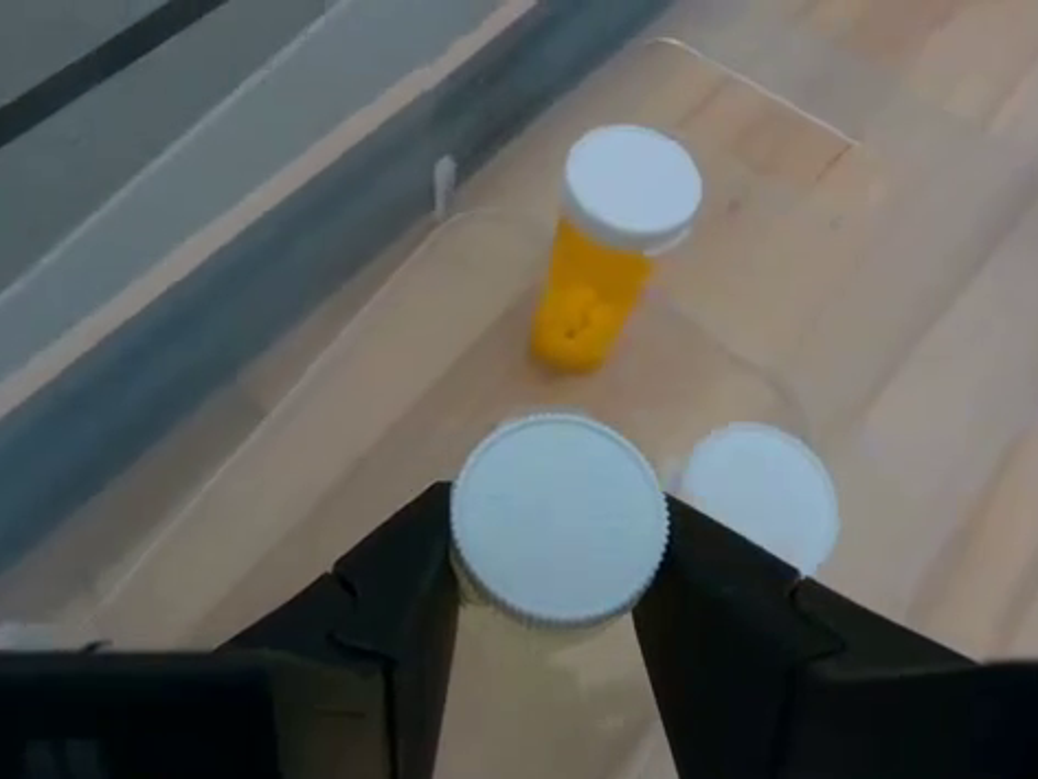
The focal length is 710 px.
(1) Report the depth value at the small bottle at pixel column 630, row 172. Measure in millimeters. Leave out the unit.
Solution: 127
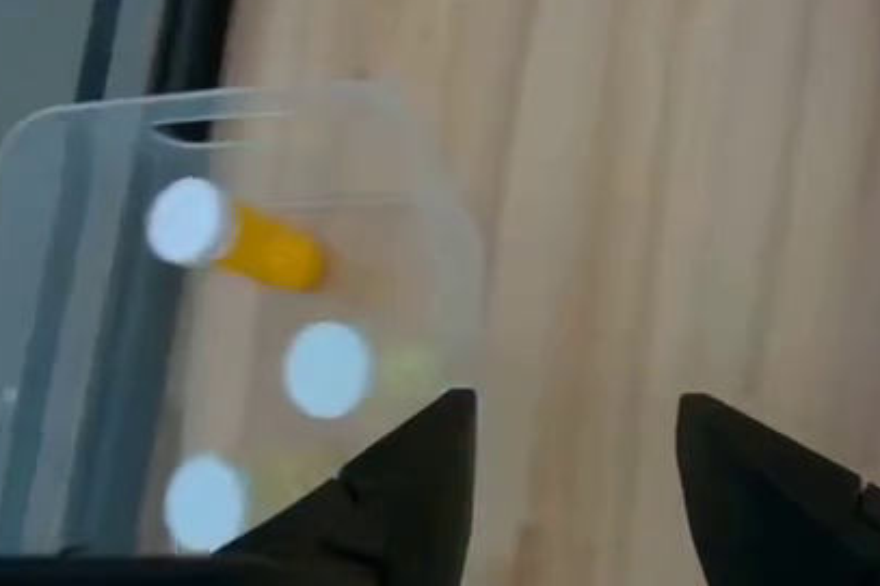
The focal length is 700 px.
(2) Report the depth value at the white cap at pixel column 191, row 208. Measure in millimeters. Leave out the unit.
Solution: 197
